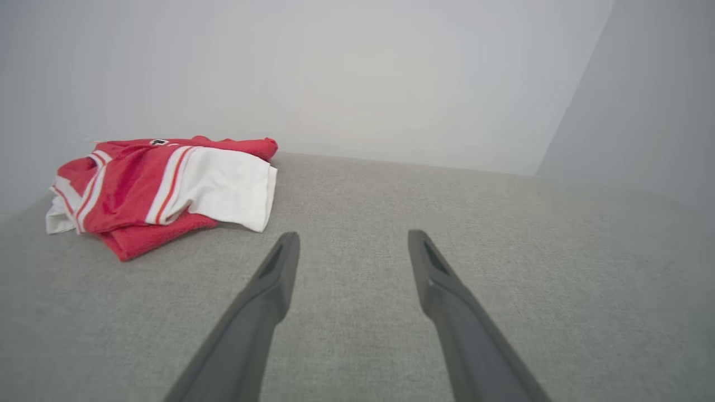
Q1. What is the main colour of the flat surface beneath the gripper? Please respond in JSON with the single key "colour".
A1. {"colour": "grey"}

Q2. Measure the surface at x=325, y=312 to the garment at x=161, y=186, straight line. [millimeters]
A2. 197 mm

Q3. Compute the depth of the surface at x=172, y=104 in camera coordinates. [millimeters]
A3. 613 mm

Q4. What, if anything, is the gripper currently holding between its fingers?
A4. The gripper is not holding anything between its fingers.

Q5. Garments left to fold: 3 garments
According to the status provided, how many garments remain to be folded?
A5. There are 3 garments remaining to be folded.

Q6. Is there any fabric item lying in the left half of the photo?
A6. Yes, a fabric item is lying in the left half of the photo.

Q7. the depth at the garment at x=161, y=186? [millimeters]
A7. 262 mm

Q8. Not the pixel distance, the real one: how far is the surface at x=463, y=33 from the surface at x=565, y=36? [millimeters]
A8. 216 mm

